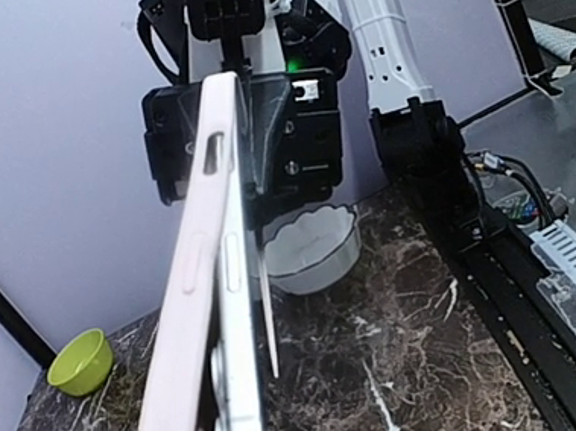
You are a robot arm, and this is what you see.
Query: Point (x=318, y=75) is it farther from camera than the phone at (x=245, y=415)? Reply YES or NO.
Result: YES
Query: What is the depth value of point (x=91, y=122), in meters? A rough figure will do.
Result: 0.76 m
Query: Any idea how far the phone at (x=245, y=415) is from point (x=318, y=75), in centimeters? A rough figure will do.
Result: 21 cm
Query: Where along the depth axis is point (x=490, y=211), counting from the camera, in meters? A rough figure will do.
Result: 0.56 m
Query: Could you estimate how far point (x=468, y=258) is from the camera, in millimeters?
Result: 526 mm
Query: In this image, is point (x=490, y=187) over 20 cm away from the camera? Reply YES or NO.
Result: YES
